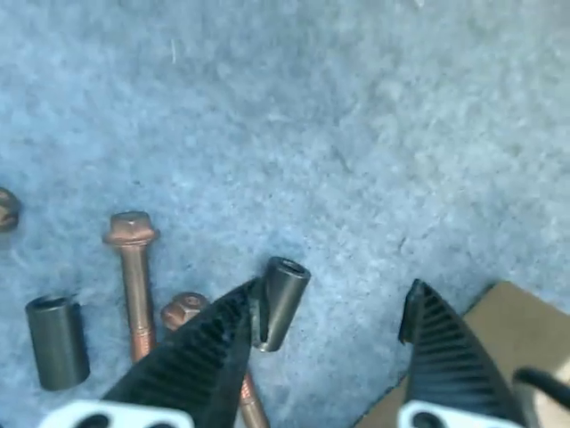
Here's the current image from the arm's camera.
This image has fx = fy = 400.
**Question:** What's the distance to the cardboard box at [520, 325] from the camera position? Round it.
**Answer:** Approximately 15 cm.

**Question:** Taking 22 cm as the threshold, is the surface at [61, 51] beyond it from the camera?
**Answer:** No.

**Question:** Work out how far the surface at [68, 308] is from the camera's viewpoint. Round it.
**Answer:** Approximately 15 cm.

